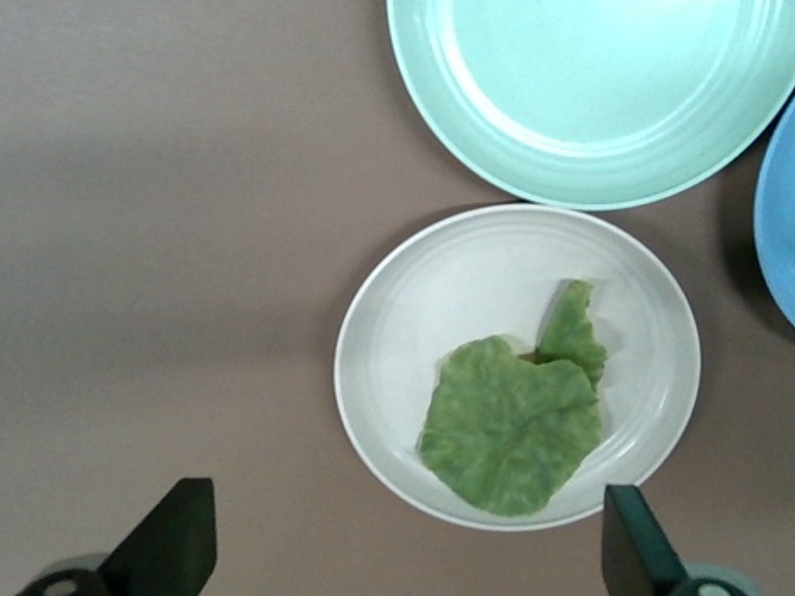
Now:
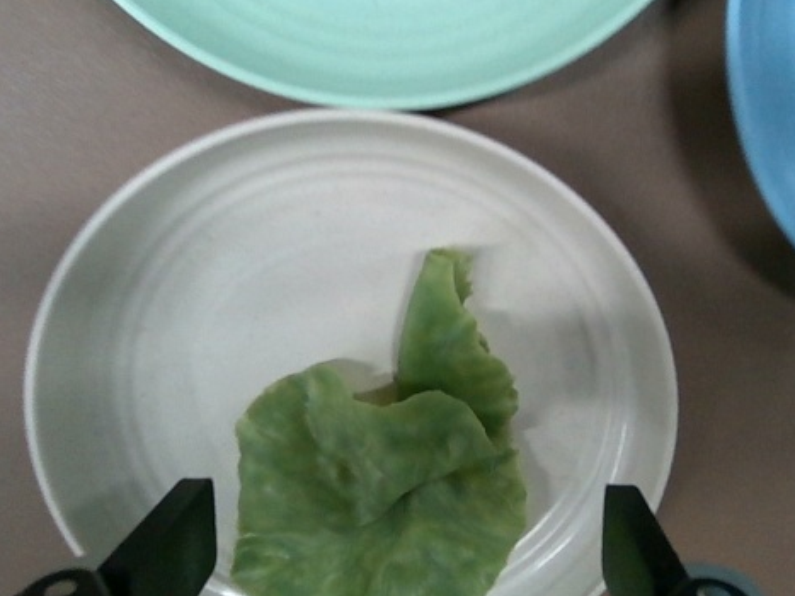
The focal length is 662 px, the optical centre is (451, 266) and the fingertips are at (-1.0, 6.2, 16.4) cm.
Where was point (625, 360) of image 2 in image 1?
[671, 355]
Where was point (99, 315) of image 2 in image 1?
[376, 296]
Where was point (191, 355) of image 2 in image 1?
[419, 322]
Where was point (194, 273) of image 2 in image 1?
[431, 277]
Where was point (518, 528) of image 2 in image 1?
[593, 445]
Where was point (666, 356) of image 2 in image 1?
[696, 356]
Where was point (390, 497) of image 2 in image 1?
[527, 417]
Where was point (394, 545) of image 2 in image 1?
[515, 447]
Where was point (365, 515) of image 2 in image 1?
[507, 426]
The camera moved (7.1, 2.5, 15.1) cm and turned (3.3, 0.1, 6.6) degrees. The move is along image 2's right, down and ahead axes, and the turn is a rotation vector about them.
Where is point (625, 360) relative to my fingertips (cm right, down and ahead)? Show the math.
Match in image 1: (671, 355)
Lens distortion: small
Corrected for the turn = (671, 355) rotated by (-3.3, -0.1, -6.6) degrees = (683, 368)
Shift in x = 683 - 625 = 58 px
Pixels from centre = 683 - 451 = 232 px
Depth = (focal length * move right - pixels from centre * move ahead) / shift = (662 * 7.1 - 232 * 15.1) / 58 = (4700.2 - 3503.2) / 58 = 1197 / 58 = 20.6 cm
Right of the camera = (x - centre x) * depth / focal length = (625 - 451) * 20.6 / 662 = 5.4 cm
Down from the camera = (y - centre y) * depth / focal length = (360 - 266) * 20.6 / 662 = 2.9 cm
Offset = (right, down, depth) - fingertips = (5.4, 2.9, 20.6) - (-1.0, 6.2, 16.4) = (6.4, -3.3, 4.2) cm
Would closing now pinch that exact spot? no
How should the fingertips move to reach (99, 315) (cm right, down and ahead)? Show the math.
Match in image 1: (376, 296)
Lens distortion: small
Corrected for the turn = (376, 296) rotated by (-3.3, -0.1, -6.6) degrees = (381, 343)
Shift in x = 381 - 99 = 282 px
Pixels from centre = 381 - 451 = -70 px
Depth = (focal length * move right - pixels from centre * move ahead) / shift = (662 * 7.1 - (-70) * 15.1) / 282 = (4700.2 - (-1057)) / 282 = 5757.2 / 282 = 20.4 cm
Right of the camera = (x - centre x) * depth / focal length = (99 - 451) * 20.4 / 662 = -10.8 cm
Down from the camera = (y - centre y) * depth / focal length = (315 - 266) * 20.4 / 662 = 1.5 cm
Offset = (right, down, depth) - fingertips = (-10.8, 1.5, 20.4) - (-1.0, 6.2, 16.4) = (-9.8, -4.7, 4.0) cm
Would closing now pinch that exact spot? no
